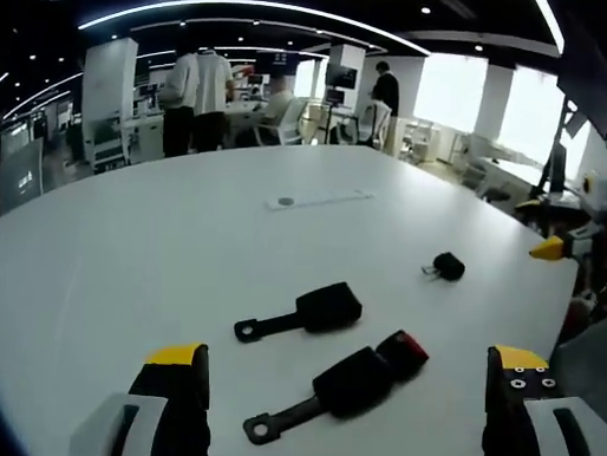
Input: How far away from the viewer does point (352,412) sit?
Output: About 0.20 m.
Input: Is point (278,93) nearer the camera than point (435,154) is?
Output: Yes.
Input: Estimate the distance from the camera to point (273,105).
Output: About 2.44 m.
Input: Give me the direct distance from point (504,44) to point (278,93).
Output: About 3.95 m.
Input: How much farther away does point (504,44) sit than point (450,365)?
Output: About 2.06 m.
Input: Find the distance between point (254,430) and the camera.
Output: About 0.18 m.
